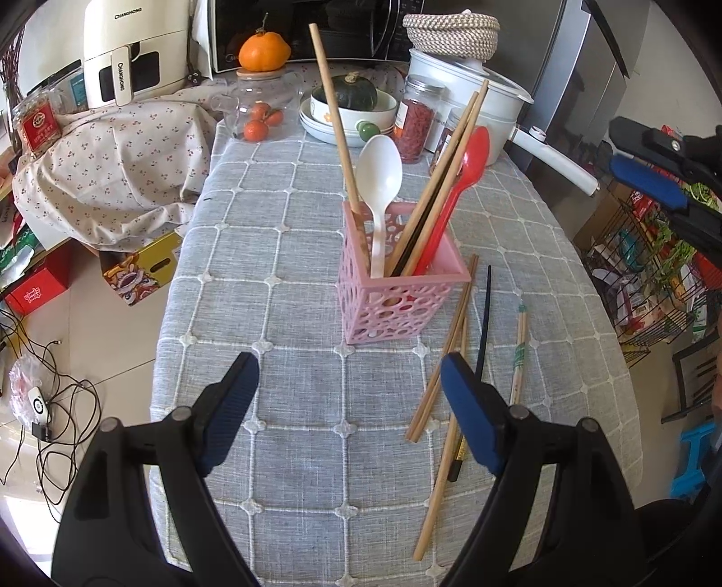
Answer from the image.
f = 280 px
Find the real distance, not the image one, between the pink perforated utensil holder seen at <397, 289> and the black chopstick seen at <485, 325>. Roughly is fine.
6 in.
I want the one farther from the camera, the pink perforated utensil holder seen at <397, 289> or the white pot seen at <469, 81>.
The white pot.
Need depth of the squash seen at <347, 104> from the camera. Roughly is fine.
15 in.
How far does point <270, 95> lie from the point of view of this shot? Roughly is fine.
15 in.
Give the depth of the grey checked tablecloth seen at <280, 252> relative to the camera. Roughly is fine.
11 in.
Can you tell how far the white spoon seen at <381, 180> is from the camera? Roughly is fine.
7 in.
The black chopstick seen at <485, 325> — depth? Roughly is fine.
10 in.
